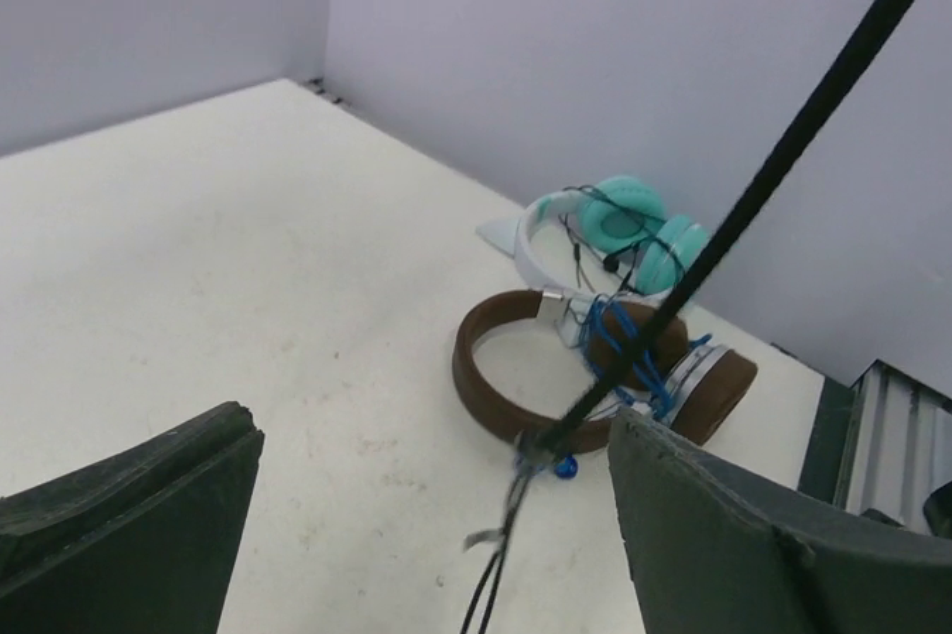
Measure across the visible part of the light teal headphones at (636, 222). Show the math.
Real size ~ 8.9 cm
Edge pixels: (604, 266), (657, 195)
Size in the image = sqrt((657 - 604)**2 + (266 - 195)**2) = 89 px
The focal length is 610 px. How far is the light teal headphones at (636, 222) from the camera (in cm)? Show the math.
Distance from the camera = focal length * real size / size in the image = 610 * 8.9 / 89 = 61.0 cm
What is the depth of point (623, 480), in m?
0.135
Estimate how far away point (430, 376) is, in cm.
46.7
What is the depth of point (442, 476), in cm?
40.7
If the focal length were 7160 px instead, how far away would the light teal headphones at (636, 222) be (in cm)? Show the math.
Distance from the camera = focal length * real size / size in the image = 7160 * 8.9 / 89 = 716.0 cm
